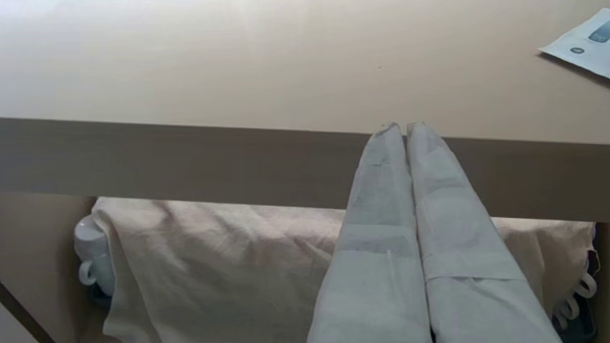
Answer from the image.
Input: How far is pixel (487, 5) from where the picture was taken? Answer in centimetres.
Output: It's roughly 53.8 cm from the lens.
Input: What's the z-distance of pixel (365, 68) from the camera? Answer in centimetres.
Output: About 47.0 cm.
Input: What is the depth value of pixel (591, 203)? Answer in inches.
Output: 16.5 in, roughly.
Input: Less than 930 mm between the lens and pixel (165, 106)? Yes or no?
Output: Yes.
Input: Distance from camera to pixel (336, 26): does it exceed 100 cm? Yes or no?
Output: No.
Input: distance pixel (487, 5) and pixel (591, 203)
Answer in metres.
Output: The distance is about 0.240 m.
